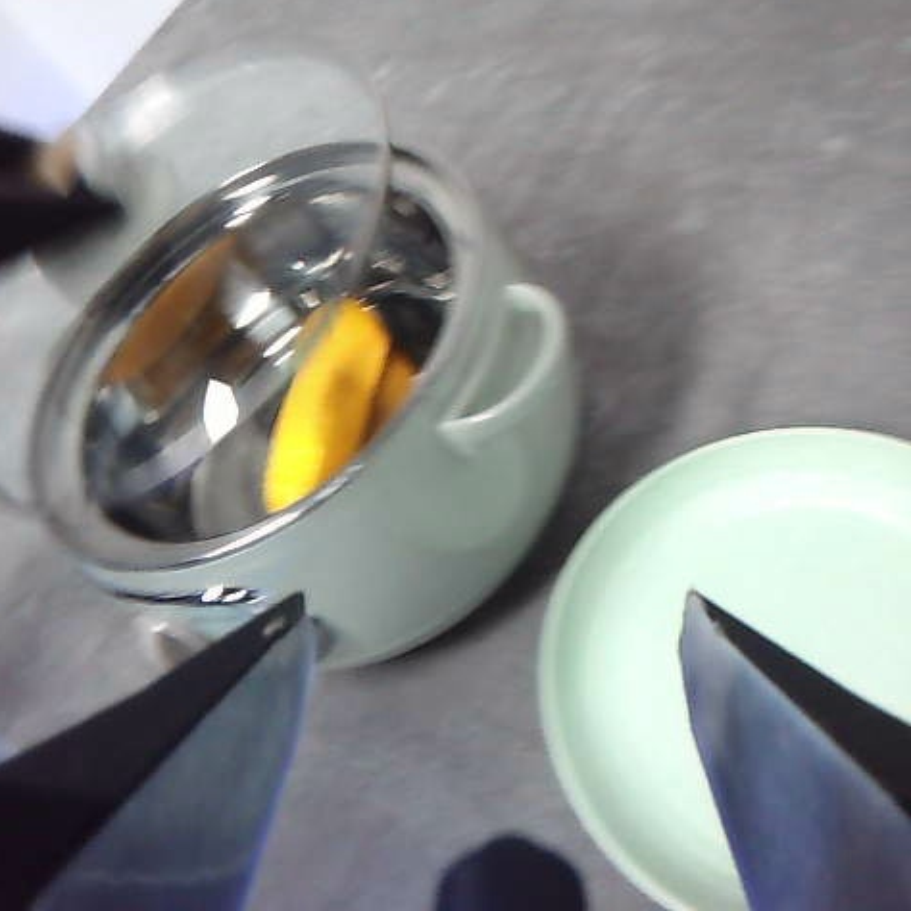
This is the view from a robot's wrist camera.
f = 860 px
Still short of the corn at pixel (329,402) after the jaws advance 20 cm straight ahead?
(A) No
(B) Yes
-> (B)
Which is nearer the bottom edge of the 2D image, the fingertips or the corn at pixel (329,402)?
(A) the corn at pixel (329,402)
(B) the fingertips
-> (B)
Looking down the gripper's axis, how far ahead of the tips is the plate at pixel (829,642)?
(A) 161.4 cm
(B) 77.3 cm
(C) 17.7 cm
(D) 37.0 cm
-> (C)
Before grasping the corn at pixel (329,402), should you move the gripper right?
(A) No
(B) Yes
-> (A)
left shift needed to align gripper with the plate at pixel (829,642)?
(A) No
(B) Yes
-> (A)
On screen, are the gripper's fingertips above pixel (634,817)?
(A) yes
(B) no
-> (A)
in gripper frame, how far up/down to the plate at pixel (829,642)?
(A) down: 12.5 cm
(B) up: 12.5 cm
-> (A)
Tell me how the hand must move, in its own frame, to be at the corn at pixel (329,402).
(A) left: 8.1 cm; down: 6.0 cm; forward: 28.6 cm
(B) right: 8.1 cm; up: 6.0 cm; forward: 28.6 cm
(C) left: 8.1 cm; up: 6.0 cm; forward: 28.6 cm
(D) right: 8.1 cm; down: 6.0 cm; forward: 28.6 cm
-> (A)
